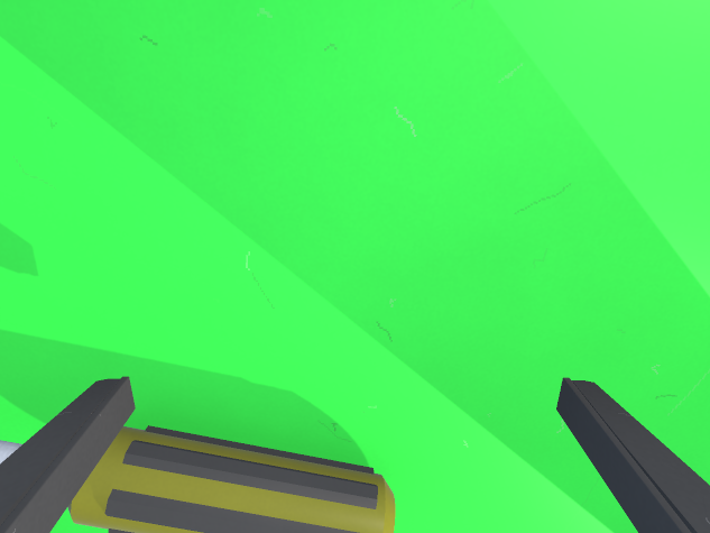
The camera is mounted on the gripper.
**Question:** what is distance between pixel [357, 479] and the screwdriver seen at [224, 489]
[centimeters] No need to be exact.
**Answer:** 3 cm

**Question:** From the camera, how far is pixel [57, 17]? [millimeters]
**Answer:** 70 mm

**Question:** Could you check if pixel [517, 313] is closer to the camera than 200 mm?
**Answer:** yep

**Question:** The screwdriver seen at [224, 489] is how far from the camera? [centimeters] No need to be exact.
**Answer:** 9 cm

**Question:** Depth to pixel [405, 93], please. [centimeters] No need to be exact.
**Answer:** 7 cm

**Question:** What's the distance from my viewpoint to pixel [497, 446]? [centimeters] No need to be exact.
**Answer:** 10 cm

